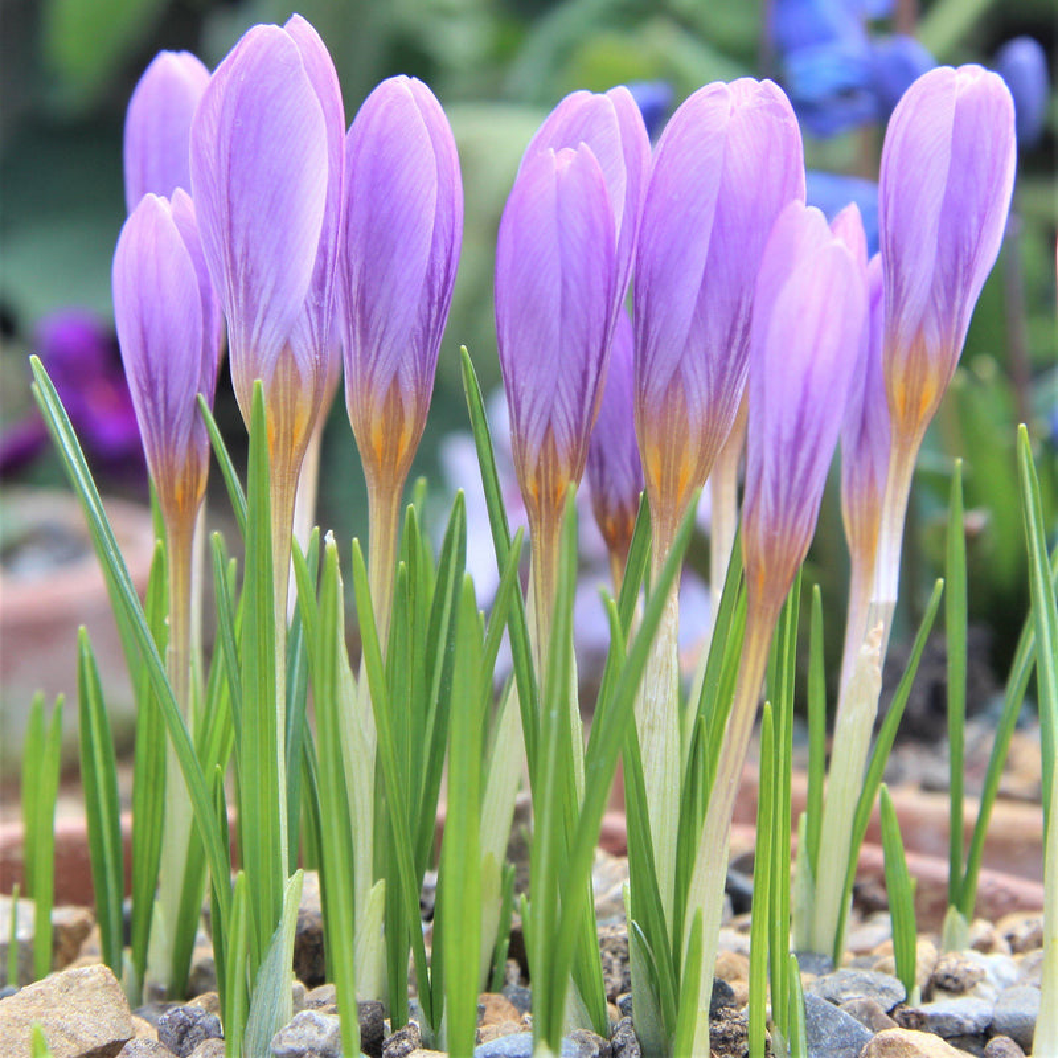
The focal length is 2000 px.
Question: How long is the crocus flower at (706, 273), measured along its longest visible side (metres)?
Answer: About 0.046 m.

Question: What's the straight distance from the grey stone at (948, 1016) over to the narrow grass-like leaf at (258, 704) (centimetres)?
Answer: They're about 8.7 cm apart.

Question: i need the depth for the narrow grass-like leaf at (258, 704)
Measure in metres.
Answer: 0.206 m, roughly.

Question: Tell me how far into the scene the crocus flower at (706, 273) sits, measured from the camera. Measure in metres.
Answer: Approximately 0.200 m.

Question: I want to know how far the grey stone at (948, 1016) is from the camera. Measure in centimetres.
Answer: I'd say 22.8 cm.

